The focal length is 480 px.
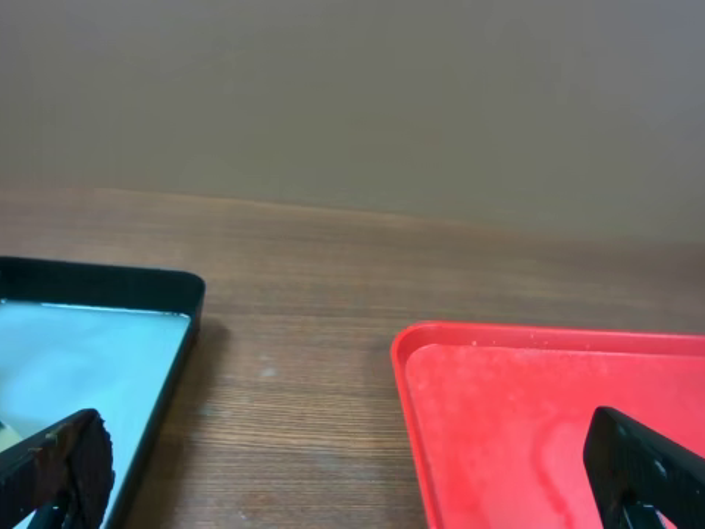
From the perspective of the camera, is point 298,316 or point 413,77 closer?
point 298,316

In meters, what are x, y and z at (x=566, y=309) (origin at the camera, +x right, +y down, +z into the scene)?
(0.211, 0.044, 0.471)

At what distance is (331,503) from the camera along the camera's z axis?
0.26 m

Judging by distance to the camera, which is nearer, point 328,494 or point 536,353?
point 328,494

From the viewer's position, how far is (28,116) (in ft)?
1.81

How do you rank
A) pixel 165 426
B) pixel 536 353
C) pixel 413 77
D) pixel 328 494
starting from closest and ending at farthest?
pixel 328 494
pixel 165 426
pixel 536 353
pixel 413 77

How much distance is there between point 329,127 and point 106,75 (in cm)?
25.6

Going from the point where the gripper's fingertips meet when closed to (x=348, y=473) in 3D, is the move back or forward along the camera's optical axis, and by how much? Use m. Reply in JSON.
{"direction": "forward", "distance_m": 0.186}

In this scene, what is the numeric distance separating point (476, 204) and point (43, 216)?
50.8cm

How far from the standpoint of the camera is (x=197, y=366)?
0.34 metres

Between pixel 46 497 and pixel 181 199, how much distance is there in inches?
21.80

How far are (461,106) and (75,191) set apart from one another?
476mm

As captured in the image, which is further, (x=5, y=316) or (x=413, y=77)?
(x=413, y=77)

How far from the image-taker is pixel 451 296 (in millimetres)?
467

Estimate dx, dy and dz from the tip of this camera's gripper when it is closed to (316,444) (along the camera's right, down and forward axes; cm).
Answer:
(-2.1, 7.9, 20.2)

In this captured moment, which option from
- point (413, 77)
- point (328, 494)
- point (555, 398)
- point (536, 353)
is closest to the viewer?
point (328, 494)

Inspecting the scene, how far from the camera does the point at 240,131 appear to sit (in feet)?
1.85

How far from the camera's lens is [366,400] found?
33.5 centimetres

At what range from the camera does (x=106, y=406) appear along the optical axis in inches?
11.73

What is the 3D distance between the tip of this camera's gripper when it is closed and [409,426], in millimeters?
225

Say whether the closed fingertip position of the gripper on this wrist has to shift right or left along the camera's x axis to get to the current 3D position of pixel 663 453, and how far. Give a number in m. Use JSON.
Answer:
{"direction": "right", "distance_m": 0.050}

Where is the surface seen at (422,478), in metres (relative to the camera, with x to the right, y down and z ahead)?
(0.040, 0.122, 0.271)

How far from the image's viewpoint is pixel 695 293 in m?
0.54

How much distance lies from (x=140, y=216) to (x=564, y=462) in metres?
0.48

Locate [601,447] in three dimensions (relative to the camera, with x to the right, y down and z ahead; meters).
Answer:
(0.047, 0.035, 0.090)

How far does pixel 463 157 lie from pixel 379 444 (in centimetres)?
39.1

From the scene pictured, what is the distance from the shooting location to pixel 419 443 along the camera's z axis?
0.31 meters
